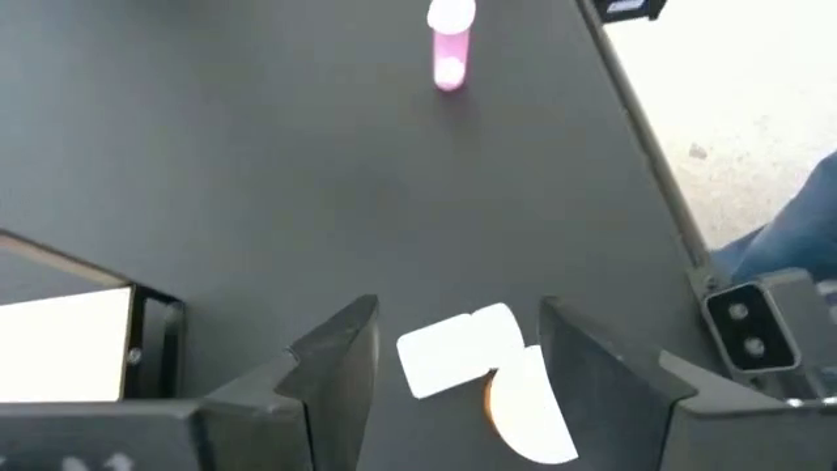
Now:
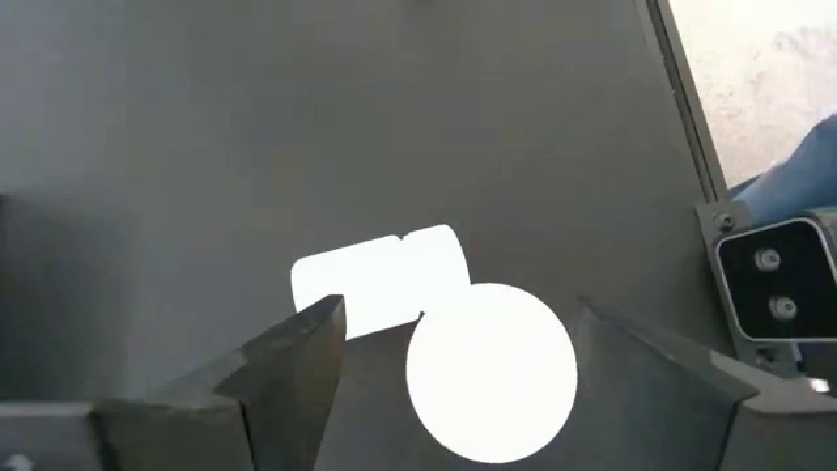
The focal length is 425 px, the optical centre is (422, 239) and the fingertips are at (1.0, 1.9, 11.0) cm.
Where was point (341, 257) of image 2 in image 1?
[431, 332]
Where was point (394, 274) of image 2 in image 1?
[471, 343]
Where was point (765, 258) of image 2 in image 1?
[737, 310]
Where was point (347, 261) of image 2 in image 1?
[435, 335]
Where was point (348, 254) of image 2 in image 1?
[435, 330]
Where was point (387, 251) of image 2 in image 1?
[462, 326]
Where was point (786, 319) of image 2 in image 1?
[759, 354]
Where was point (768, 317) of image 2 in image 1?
[747, 353]
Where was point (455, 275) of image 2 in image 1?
[512, 341]
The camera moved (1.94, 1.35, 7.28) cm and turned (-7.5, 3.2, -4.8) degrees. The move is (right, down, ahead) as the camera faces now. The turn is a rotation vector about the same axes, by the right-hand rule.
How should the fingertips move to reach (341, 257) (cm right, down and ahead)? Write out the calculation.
Same point in image 1: (431, 332)
Lens distortion: small
Corrected for the turn = (431, 332) rotated by (7.5, -3.2, 4.8) degrees = (402, 275)
Shift in x = 402 - 341 = 61 px
Pixels from centre = 402 - 422 = -20 px
Depth = (focal length * move right - pixels from centre * move ahead) / shift = (425 * 1.94 - (-20) * 7.28) / 61 = (824.5 - (-145.6)) / 61 = 970.1 / 61 = 15.9 cm
Right of the camera = (x - centre x) * depth / focal length = (341 - 422) * 15.9 / 425 = -3.0 cm
Down from the camera = (y - centre y) * depth / focal length = (257 - 239) * 15.9 / 425 = 0.7 cm
From the fingertips = (right, down, depth) - fingertips = (-3.0, 0.7, 15.9) - (1.0, 1.9, 11.0) = (-4.0, -1.2, 4.9) cm
Would the fingertips close on that exact spot? no
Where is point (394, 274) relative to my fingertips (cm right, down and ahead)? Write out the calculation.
Same point in image 1: (471, 343)
Lens distortion: small
Corrected for the turn = (471, 343) rotated by (7.5, -3.2, 4.8) degrees = (440, 288)
Shift in x = 440 - 394 = 46 px
Pixels from centre = 440 - 422 = 18 px
Depth = (focal length * move right - pixels from centre * move ahead) / shift = (425 * 1.94 - 18 * 7.28) / 46 = (824.5 - 131.04) / 46 = 693.46 / 46 = 15.1 cm
Right of the camera = (x - centre x) * depth / focal length = (394 - 422) * 15.1 / 425 = -1.0 cm
Down from the camera = (y - centre y) * depth / focal length = (274 - 239) * 15.1 / 425 = 1.2 cm
From the fingertips = (right, down, depth) - fingertips = (-1.0, 1.2, 15.1) - (1.0, 1.9, 11.0) = (-2.0, -0.7, 4.1) cm
Would the fingertips close on that exact spot? no
